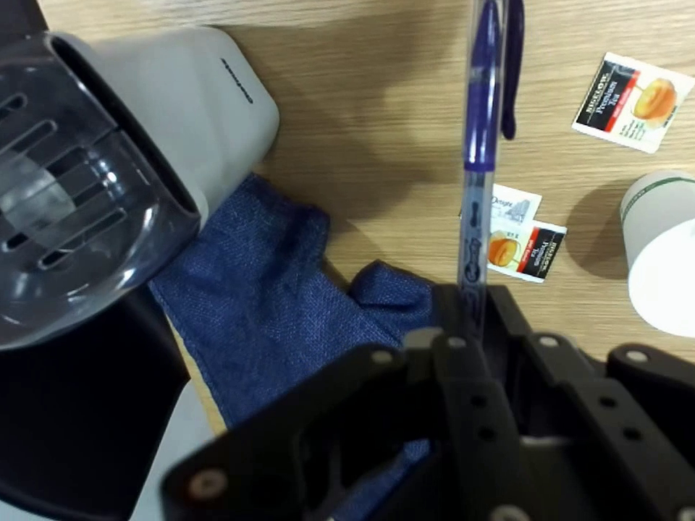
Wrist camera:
The point at [528, 176] from the point at [235, 243], distance in inches? Just the number. 10.6
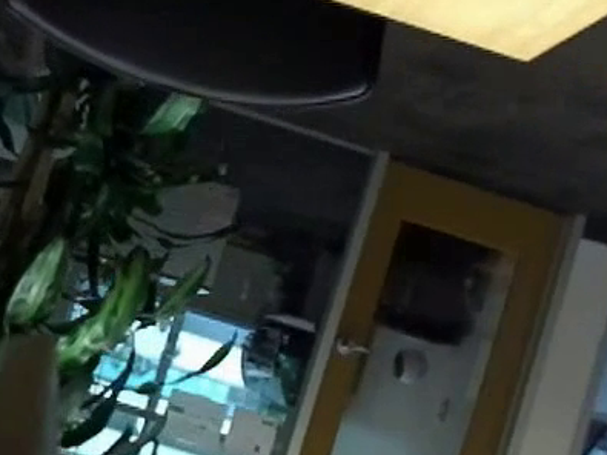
The point at [212, 59] from the point at [223, 360], distance in inches? Just the number. 158.8
